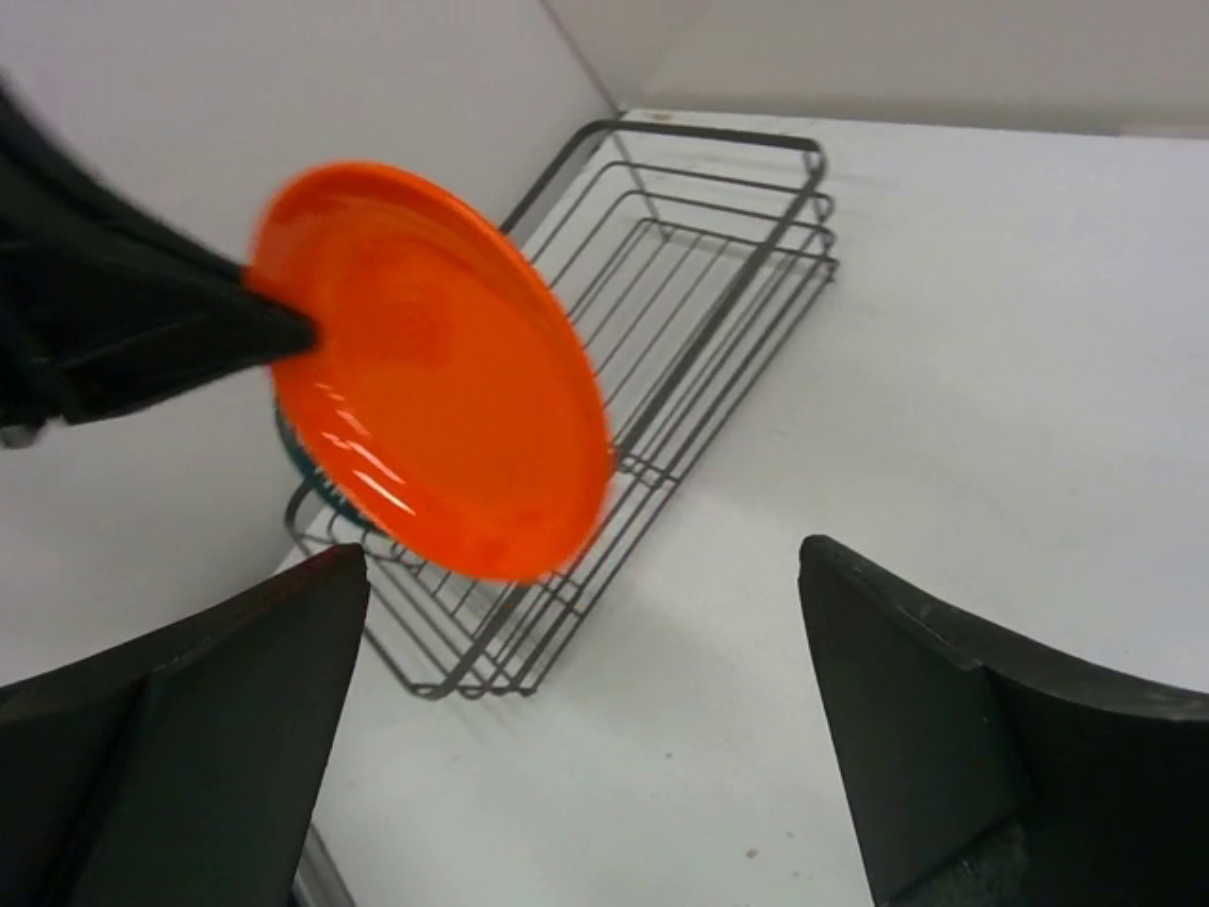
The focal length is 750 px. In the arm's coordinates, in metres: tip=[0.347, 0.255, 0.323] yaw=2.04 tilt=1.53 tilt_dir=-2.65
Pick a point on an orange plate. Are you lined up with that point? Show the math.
Orange plate: at (435, 378)
Going straight down, the gripper lands at: (908, 824)
Gap right in the image ≈ -0.077 m
Gap up in the image ≈ 0.106 m
Image right, in the arm's axes = (cos(yaw), sin(yaw)) = (cos(2.04), sin(2.04)) = (-0.452, 0.892)
Image up, in the arm's axes = (-sin(yaw), cos(yaw)) = (-0.892, -0.452)
Move = gap right × image right + gap up × image up = -0.077 × (-0.452, 0.892) + 0.106 × (-0.892, -0.452) = (-0.060, -0.117) m
Target = tip + move = (0.347, 0.255) + (-0.060, -0.117) = (0.287, 0.138) m
Distance to move = √((-0.060)² + (-0.117)²) = 0.131 m
Lined up (within 0.02 m)? 0.131 ≥ 0.02, so no
